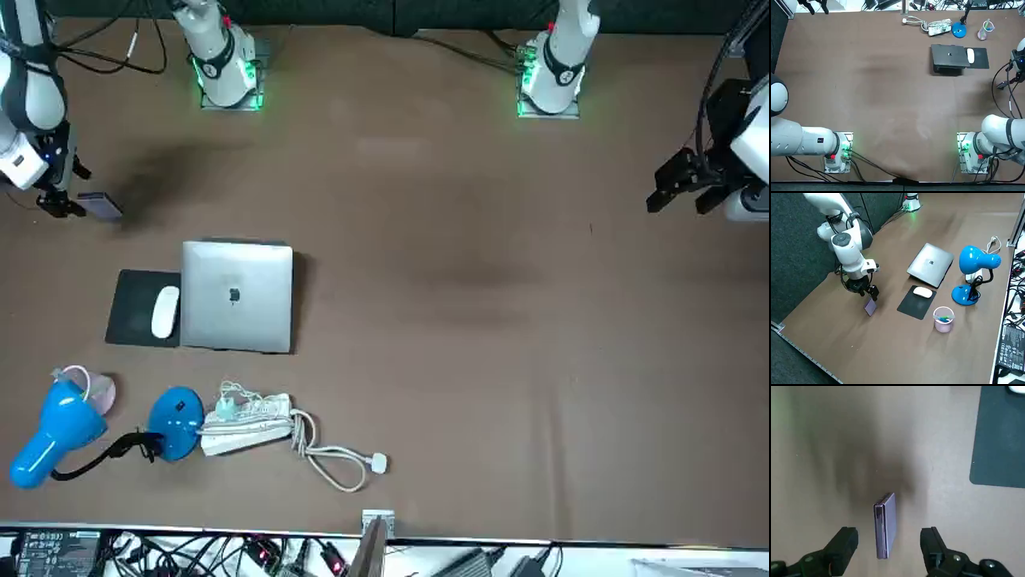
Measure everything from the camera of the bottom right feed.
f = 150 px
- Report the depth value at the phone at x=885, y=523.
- Roughly 192 mm
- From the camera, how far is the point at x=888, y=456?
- Roughly 267 mm
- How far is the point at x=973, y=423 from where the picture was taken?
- Roughly 247 mm
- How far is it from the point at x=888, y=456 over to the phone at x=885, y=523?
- Roughly 122 mm
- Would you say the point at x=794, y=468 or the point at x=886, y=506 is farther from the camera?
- The point at x=794, y=468
